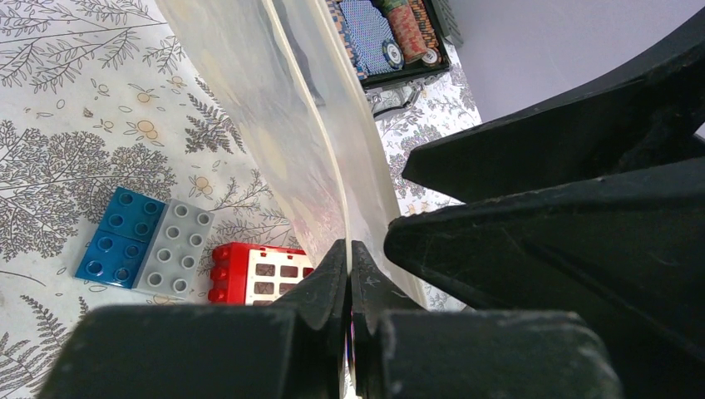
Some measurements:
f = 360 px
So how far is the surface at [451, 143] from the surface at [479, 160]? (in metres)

Just about 0.012 metres.

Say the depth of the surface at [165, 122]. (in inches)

Close to 11.4 inches.

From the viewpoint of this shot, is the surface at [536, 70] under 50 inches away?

Yep.

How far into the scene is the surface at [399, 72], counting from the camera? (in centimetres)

Roughly 46.3 centimetres.

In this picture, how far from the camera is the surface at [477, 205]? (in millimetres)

Its depth is about 84 millimetres.

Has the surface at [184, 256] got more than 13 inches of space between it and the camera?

Nope.

